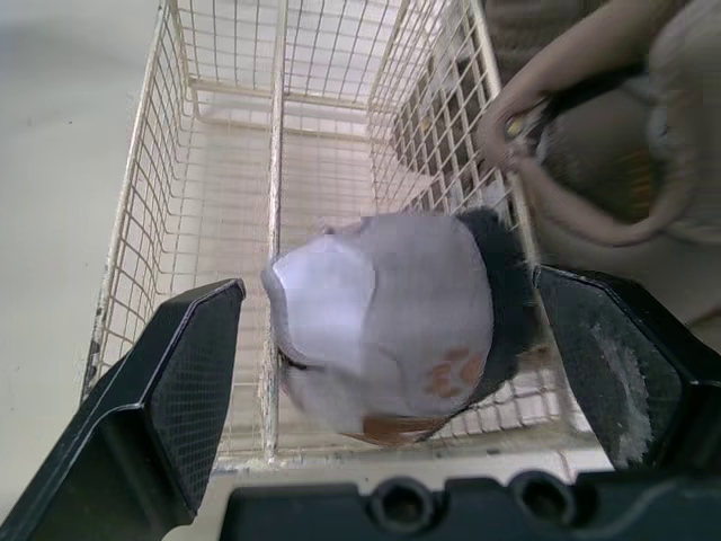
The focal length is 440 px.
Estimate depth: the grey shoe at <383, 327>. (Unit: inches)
3.8 inches from the camera.
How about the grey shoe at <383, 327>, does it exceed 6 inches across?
no
